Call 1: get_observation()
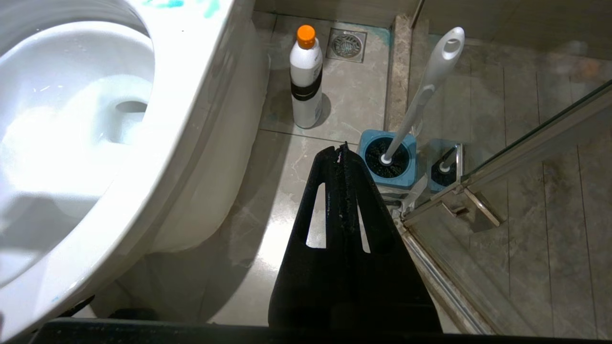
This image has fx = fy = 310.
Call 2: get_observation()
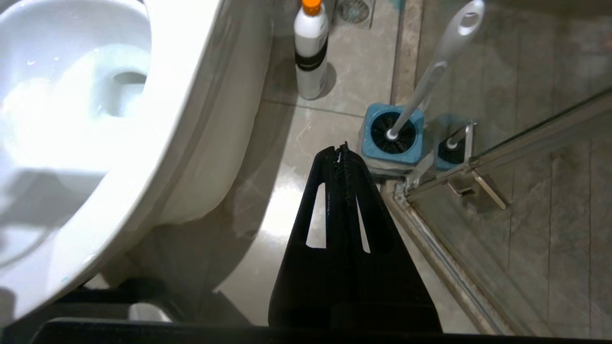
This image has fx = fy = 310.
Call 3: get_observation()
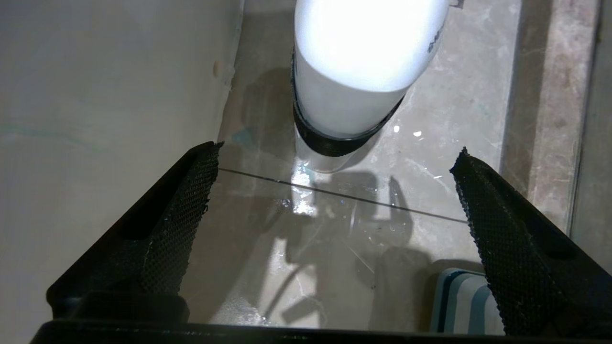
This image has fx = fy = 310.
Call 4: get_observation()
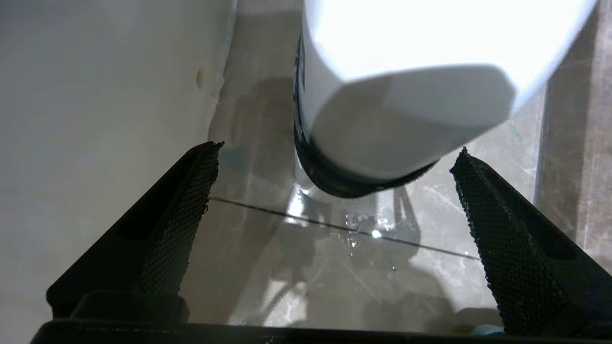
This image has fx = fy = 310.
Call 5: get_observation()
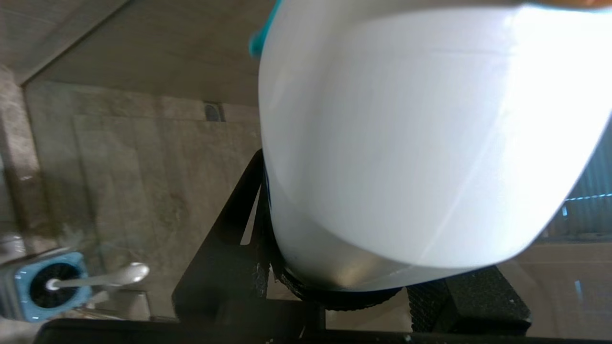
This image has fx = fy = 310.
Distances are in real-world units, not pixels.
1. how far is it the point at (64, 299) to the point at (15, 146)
375 mm.
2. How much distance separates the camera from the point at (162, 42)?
553 mm.
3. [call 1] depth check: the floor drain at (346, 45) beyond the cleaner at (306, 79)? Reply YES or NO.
YES.
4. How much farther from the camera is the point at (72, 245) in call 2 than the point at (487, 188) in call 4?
174 mm.
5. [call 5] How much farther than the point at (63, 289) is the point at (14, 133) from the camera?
101 mm.
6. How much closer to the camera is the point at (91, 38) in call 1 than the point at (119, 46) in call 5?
133 mm.
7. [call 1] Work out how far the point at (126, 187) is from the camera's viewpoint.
290 mm.
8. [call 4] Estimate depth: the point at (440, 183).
281 mm.
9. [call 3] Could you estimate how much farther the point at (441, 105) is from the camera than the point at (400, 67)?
237 mm.
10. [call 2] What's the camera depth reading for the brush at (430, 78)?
364 mm.
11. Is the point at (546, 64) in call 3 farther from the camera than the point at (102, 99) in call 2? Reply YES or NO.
NO.
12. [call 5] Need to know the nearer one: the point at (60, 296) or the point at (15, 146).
The point at (60, 296).
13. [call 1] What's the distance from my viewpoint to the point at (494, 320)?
558 mm.
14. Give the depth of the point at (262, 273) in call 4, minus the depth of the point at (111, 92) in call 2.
-250 mm.
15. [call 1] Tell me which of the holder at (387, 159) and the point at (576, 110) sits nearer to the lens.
The point at (576, 110).
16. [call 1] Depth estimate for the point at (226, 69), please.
385 mm.
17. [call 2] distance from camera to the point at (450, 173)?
397 mm.
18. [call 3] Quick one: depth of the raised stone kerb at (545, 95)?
316 mm.
